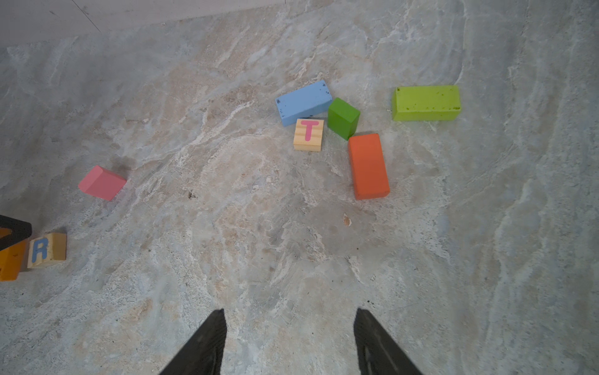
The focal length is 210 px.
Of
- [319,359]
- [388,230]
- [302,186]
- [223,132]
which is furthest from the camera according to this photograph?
[223,132]

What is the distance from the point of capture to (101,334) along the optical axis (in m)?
0.215

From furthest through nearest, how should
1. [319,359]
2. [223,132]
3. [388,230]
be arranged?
[223,132], [388,230], [319,359]

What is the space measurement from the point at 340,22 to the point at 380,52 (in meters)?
0.071

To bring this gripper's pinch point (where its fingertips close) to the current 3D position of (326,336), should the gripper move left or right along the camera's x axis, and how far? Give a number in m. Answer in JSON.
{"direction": "right", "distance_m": 0.035}

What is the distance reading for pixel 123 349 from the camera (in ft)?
0.682

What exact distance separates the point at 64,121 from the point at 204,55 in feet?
0.734

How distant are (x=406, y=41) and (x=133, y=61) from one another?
0.386 metres

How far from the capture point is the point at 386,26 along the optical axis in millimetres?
269

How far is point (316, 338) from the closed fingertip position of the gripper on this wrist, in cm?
11.6

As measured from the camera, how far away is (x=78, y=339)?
217 mm

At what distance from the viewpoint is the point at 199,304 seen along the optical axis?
21.0 centimetres

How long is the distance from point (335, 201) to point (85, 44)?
0.471m

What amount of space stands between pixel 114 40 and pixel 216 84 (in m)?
0.214

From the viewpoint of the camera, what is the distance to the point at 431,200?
20.5 centimetres

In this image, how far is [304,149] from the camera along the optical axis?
237mm

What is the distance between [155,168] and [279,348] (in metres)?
0.237

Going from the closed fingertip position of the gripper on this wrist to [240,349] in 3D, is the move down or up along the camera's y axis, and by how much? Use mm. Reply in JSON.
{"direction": "down", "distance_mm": 76}

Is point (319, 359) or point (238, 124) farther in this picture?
point (238, 124)

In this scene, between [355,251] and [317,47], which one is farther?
[317,47]

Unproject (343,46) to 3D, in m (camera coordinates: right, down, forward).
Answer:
(0.071, -0.188, 0.271)

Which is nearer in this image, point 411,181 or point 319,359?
point 319,359

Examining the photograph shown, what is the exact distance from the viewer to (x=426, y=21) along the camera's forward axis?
0.262m

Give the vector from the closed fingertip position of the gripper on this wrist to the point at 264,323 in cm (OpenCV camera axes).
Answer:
(-2.2, 5.5, 10.2)

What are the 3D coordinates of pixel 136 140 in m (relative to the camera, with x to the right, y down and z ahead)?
(-0.202, -0.076, 0.278)

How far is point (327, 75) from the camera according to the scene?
0.864 feet

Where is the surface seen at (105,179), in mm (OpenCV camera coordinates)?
(-209, -25, 240)
